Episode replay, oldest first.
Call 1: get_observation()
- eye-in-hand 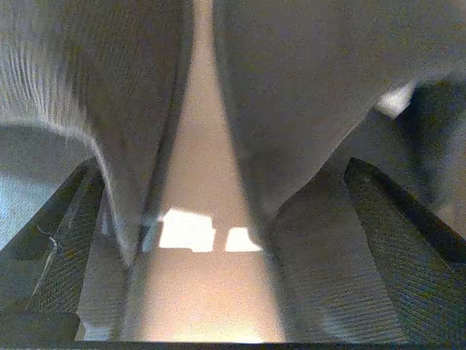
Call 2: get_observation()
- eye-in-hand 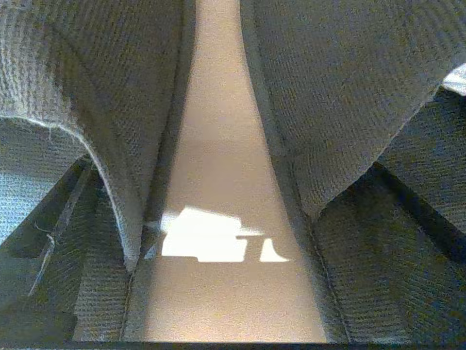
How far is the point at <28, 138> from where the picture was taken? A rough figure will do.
11 centimeters

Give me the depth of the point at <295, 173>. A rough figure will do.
12 centimeters

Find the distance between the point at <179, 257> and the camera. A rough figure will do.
12 centimeters

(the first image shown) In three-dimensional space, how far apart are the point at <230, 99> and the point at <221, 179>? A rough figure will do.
4 centimeters

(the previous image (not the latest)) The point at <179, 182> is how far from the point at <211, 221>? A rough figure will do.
2 centimeters

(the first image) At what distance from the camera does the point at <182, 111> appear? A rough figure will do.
14 centimeters

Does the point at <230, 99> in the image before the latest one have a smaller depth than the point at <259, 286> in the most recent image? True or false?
false

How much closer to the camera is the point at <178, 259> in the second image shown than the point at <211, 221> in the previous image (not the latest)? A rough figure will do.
2 centimeters

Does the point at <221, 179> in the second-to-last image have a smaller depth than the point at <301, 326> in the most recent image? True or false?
false

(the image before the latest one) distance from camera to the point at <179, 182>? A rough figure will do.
14 centimeters

